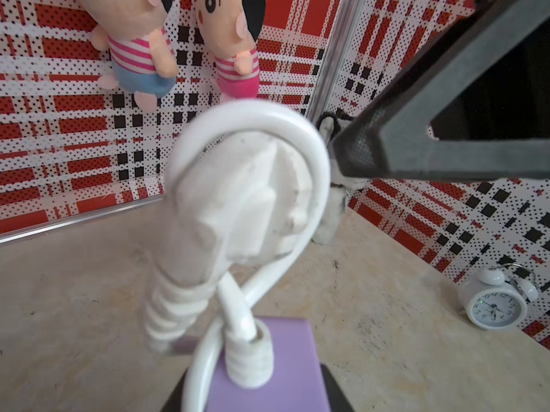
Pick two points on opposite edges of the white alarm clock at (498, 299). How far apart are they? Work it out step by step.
True size ≈ 10.8 cm
Edge pixels: (493, 267), (503, 329)
Size in the image = sqrt((503 - 493)^2 + (329 - 267)^2) = 63 px
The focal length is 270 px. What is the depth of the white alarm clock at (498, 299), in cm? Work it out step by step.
Depth = focal length * true size / size in the image = 270 * 10.8 / 63 = 46.3 cm
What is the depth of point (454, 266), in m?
0.629
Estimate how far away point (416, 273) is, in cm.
56.0
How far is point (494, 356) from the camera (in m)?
0.446
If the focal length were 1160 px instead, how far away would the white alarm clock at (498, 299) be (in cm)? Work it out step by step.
Depth = focal length * true size / size in the image = 1160 * 10.8 / 63 = 198.9 cm
